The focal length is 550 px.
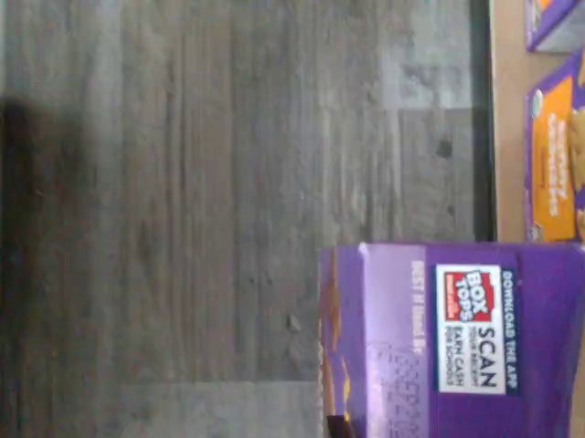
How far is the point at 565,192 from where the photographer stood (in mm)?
363

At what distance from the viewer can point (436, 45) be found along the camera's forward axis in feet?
1.702

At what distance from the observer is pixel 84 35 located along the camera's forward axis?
1.711 feet

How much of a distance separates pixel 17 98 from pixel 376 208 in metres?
0.349

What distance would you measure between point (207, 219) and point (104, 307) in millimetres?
122

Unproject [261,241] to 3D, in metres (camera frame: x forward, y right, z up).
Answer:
(0.507, -0.036, -0.011)

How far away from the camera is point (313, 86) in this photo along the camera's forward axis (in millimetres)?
517

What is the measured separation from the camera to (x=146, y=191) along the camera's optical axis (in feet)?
1.675

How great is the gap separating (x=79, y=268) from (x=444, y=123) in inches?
14.22

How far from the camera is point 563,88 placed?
36.9 centimetres

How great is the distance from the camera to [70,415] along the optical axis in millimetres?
497

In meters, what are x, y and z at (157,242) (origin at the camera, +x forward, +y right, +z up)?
(0.507, -0.131, -0.012)

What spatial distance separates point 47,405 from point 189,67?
33.4 centimetres

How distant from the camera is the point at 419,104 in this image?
0.515 metres

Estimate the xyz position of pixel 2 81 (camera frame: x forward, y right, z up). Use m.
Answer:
(0.519, -0.279, 0.138)

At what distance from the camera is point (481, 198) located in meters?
0.508

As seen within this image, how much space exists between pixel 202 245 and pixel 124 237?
72 millimetres

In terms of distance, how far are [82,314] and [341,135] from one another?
28.8cm
